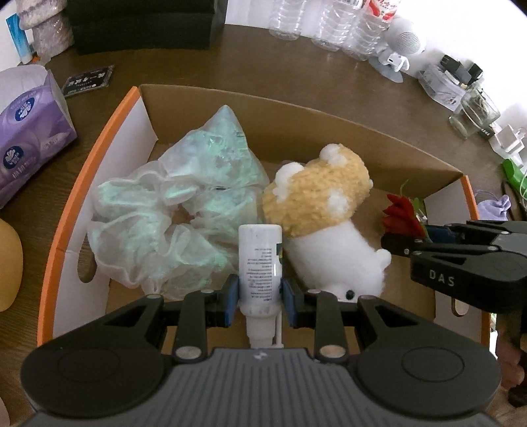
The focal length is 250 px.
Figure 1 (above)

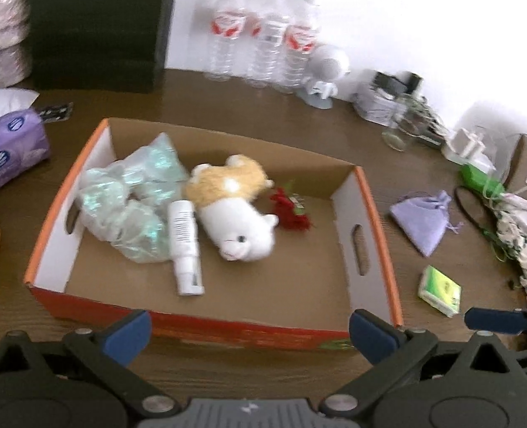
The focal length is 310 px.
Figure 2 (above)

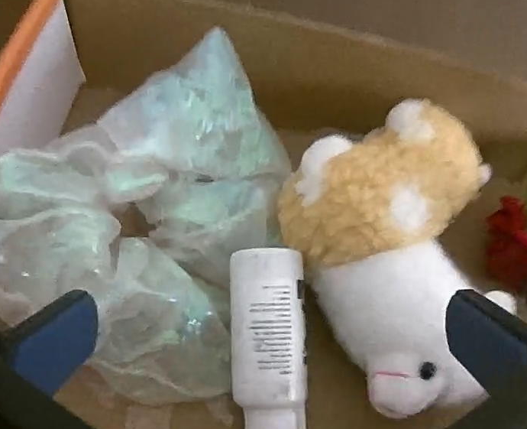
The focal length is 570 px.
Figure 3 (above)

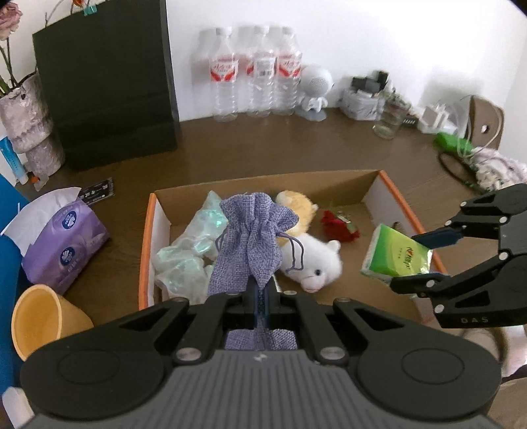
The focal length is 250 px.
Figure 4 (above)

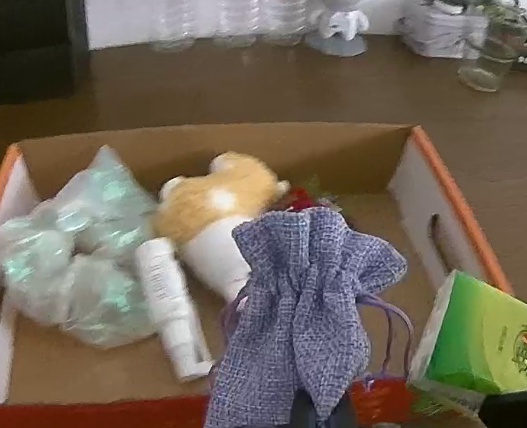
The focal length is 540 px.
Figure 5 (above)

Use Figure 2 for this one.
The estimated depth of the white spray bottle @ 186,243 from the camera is 303 millimetres.
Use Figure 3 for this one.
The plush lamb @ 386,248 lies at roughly 212 millimetres from the camera.
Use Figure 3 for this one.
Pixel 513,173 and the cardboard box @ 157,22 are 205 millimetres apart.
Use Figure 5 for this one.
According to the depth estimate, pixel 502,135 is 580 millimetres from the camera.
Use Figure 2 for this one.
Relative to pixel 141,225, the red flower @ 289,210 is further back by 70 millimetres.
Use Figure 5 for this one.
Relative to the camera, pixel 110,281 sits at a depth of 337 millimetres.
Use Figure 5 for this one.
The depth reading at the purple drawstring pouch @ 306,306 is 163 millimetres.
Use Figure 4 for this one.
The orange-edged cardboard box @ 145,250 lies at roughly 234 millimetres from the camera.
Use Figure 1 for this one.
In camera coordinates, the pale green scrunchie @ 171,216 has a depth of 149 millimetres.
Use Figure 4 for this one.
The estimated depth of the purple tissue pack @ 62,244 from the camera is 240 millimetres.
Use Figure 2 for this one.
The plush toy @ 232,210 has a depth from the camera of 321 millimetres.
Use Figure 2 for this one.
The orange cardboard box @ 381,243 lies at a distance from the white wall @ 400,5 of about 557 millimetres.
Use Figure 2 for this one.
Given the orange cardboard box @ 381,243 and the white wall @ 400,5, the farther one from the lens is the white wall.
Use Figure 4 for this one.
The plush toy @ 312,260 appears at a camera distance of 268 millimetres.
